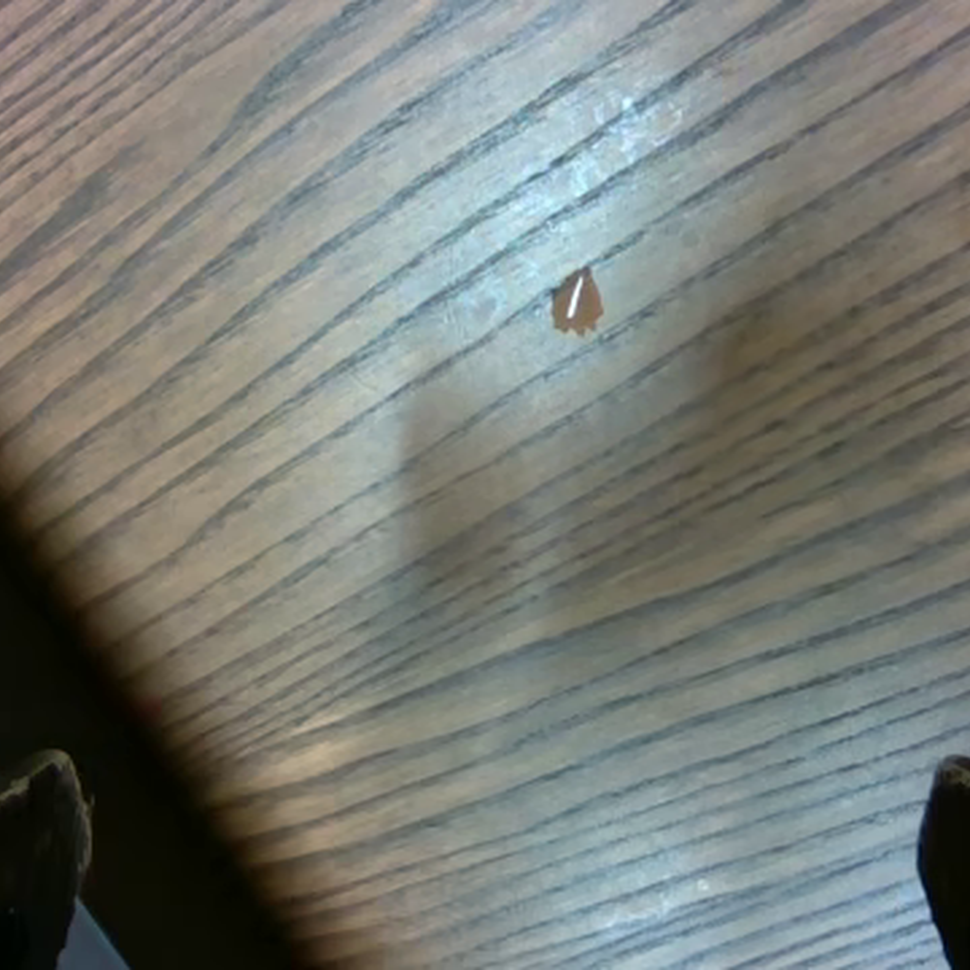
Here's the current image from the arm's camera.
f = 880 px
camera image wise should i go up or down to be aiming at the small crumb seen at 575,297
up
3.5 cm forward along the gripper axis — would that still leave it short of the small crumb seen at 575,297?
yes
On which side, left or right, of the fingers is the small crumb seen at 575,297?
right
